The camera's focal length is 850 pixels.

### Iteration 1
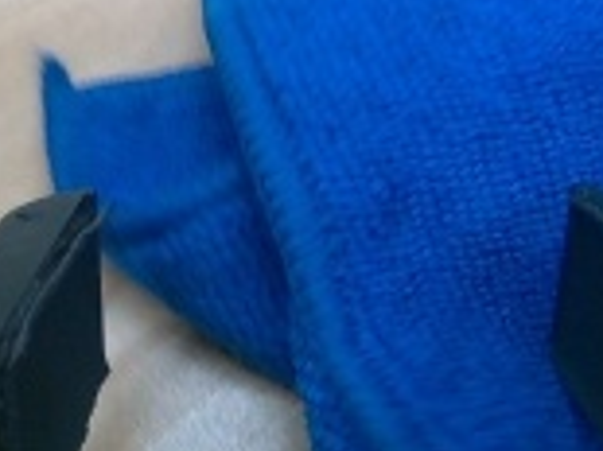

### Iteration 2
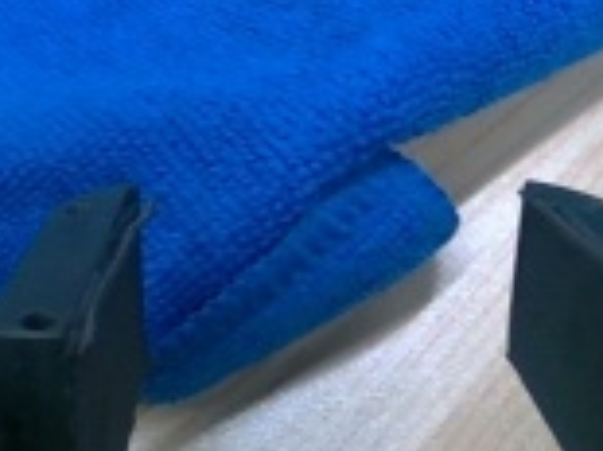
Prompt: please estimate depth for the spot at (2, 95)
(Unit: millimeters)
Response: 148 mm

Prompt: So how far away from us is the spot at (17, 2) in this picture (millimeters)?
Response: 162 mm

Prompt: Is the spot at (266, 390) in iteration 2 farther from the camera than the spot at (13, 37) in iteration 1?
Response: No

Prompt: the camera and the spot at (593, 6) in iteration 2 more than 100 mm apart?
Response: Yes

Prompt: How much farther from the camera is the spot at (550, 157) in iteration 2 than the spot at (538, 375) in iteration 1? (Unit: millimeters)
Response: 51 mm

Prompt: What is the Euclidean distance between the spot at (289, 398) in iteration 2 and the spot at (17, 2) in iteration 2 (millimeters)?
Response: 95 mm

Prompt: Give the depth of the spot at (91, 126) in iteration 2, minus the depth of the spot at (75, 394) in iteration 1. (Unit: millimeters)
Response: 32 mm

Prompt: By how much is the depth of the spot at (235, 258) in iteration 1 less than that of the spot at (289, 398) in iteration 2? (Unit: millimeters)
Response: 20 mm

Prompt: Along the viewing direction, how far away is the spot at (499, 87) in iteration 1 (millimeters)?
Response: 120 mm

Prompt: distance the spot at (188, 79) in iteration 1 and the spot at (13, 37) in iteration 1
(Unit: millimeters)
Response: 39 mm

